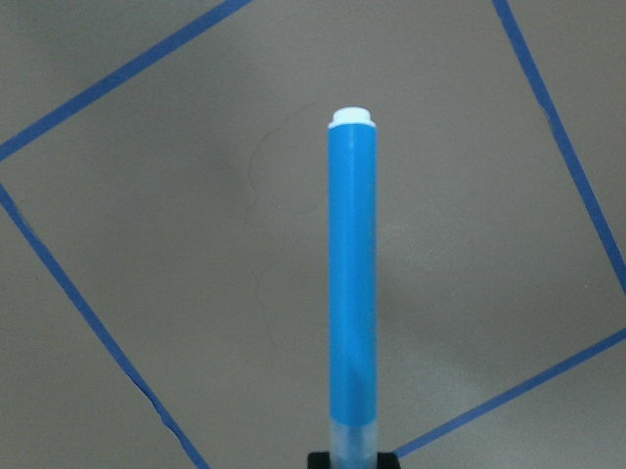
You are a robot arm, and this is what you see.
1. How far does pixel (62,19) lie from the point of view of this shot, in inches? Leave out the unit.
12.5
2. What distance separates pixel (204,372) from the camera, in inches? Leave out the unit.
15.1
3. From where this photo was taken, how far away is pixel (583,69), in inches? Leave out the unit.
13.3
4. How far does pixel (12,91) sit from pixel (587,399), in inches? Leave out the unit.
21.2
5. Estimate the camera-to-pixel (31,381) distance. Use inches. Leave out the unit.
14.7
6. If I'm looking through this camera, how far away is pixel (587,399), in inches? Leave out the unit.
16.0
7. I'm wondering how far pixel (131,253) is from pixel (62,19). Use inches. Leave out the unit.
7.0
